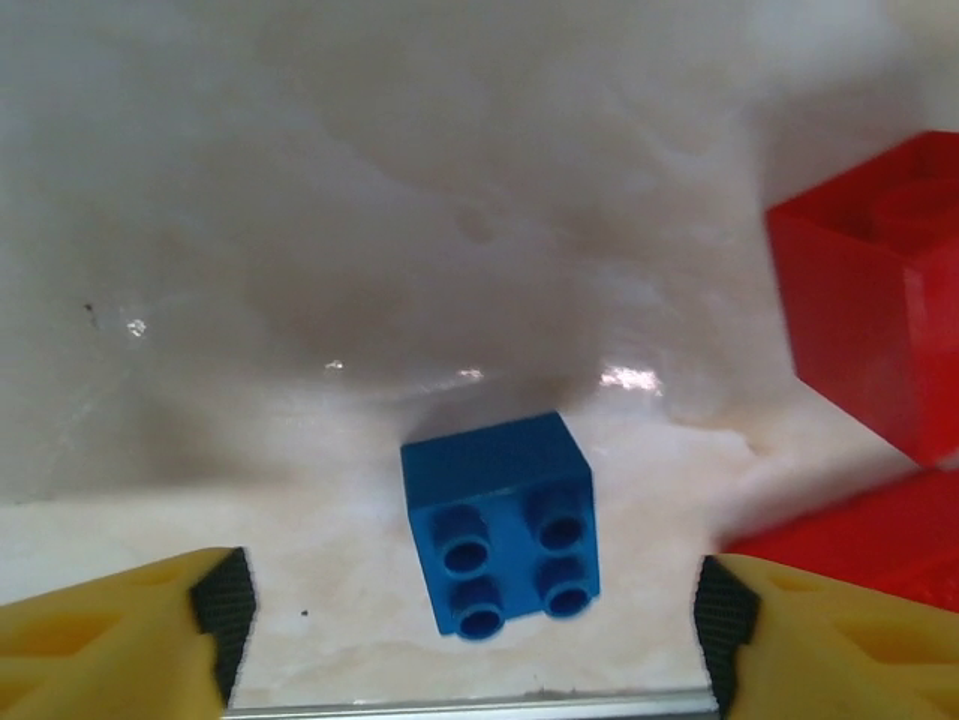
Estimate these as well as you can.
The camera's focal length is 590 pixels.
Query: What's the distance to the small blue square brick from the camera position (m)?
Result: Estimated at 0.098 m.
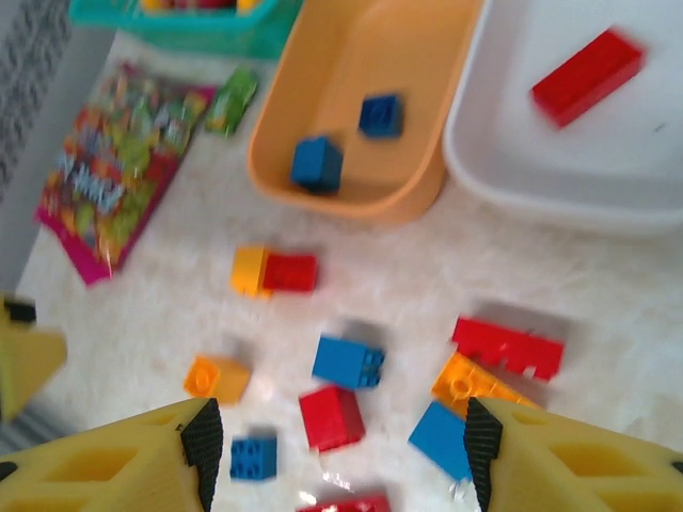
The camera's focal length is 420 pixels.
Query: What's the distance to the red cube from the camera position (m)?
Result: Estimated at 0.292 m.
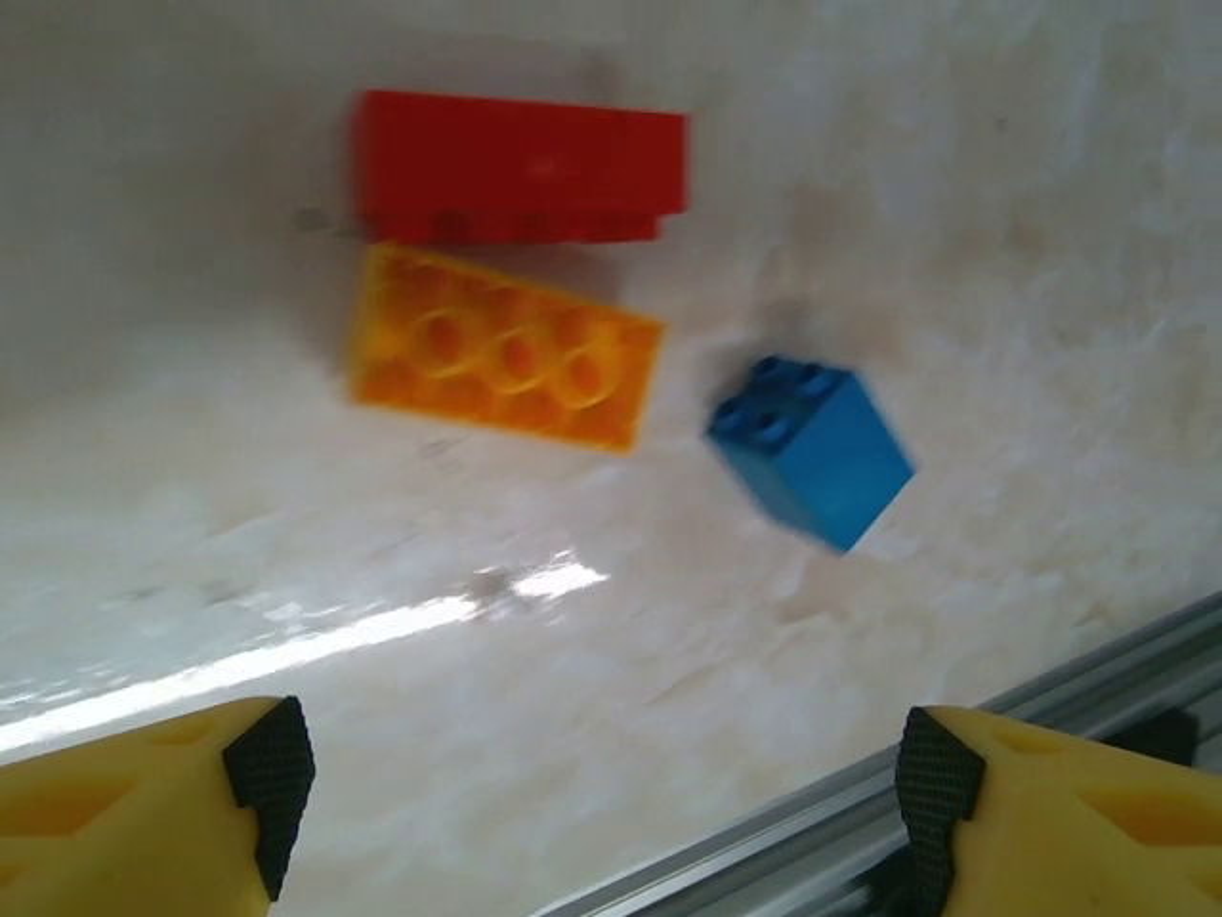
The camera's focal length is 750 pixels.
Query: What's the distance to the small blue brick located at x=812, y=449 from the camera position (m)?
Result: Estimated at 0.182 m.
